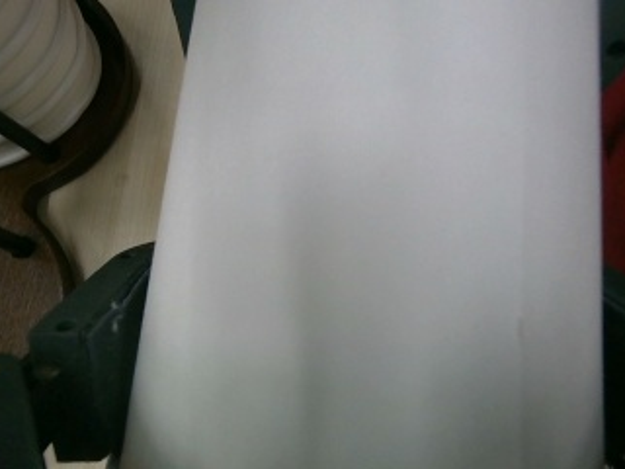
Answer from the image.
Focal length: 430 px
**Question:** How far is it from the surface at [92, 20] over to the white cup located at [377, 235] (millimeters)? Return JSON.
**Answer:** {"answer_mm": 185}

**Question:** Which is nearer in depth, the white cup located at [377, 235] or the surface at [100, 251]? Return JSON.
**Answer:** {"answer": "white cup located at [377, 235]"}

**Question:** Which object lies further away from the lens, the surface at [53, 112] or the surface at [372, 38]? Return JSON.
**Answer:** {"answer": "surface at [53, 112]"}

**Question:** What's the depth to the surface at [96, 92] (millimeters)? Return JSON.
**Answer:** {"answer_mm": 171}

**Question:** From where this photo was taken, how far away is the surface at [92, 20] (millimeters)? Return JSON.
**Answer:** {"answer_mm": 177}

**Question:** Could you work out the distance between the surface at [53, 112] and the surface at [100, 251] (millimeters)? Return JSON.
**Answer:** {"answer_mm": 55}

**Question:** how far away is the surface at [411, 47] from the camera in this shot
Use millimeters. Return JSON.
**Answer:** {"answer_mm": 51}

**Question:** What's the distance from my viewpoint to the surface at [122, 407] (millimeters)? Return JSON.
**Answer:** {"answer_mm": 67}

